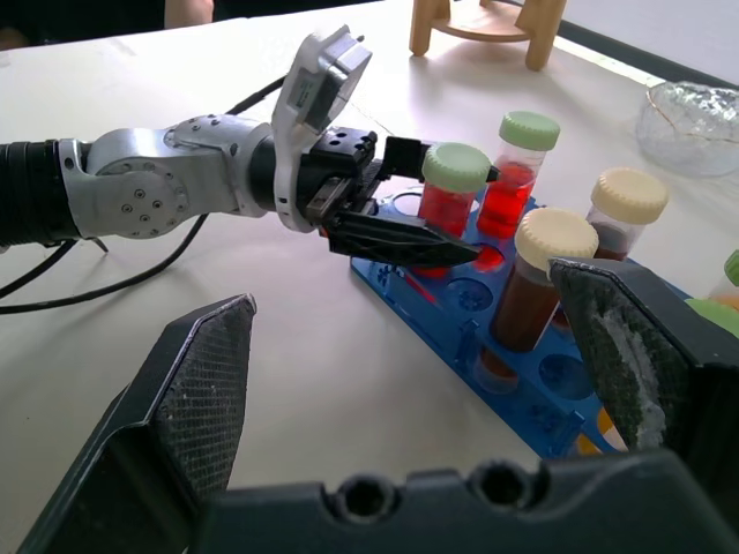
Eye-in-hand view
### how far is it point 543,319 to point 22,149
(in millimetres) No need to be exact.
270 millimeters

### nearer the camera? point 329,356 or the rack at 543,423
the rack at 543,423

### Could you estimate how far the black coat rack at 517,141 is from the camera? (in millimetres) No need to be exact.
not visible

